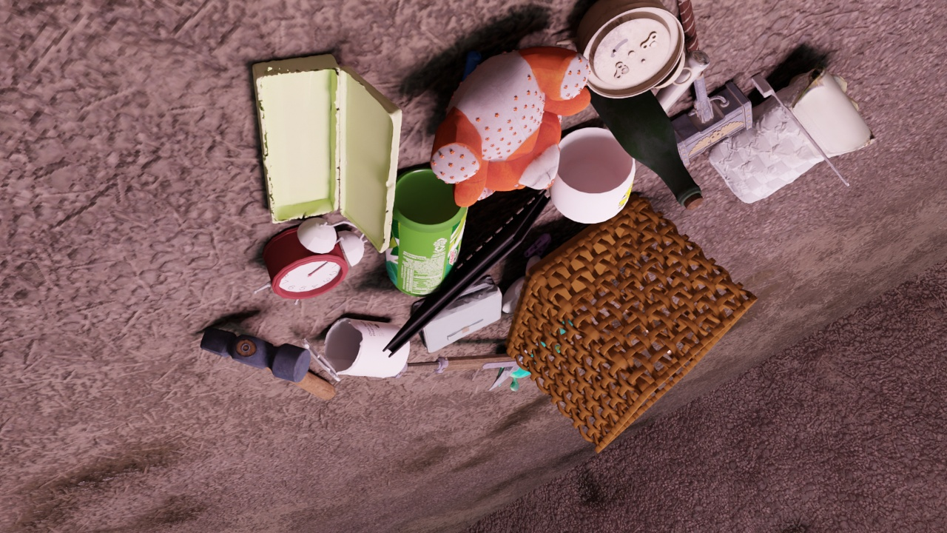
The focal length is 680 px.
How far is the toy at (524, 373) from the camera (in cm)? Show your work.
Opposite edges: (494, 388), (561, 328)
True span ≈ 16.7 cm
Apparent span = √((561 − 494)² + (388 − 328)²) = 90 px
Distance from the camera = focal length × true span ÷ apparent span = 680 × 16.7 ÷ 90 = 126.2 cm
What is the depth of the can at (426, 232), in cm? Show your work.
Opposite edges: (429, 168), (409, 295)
True span ≈ 14.0 cm
Apparent span = √((429 − 409)² + (295 − 168)²) = 129 px
Distance from the camera = focal length × true span ÷ apparent span = 680 × 14.0 ÷ 129 = 73.8 cm
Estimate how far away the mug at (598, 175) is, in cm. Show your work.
Opposite edges: (592, 127), (592, 223)
True span ≈ 11.0 cm
Apparent span = 223 − 127 = 96 px
Distance from the camera = focal length × true span ÷ apparent span = 680 × 11.0 ÷ 96 = 77.9 cm
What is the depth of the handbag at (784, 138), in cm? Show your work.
Opposite edges: (716, 171), (854, 101)
True span ≈ 19.6 cm
Apparent span = √((854 − 716)² + (171 − 101)²) = 155 px
Distance from the camera = focal length × true span ÷ apparent span = 680 × 19.6 ÷ 155 = 86.0 cm
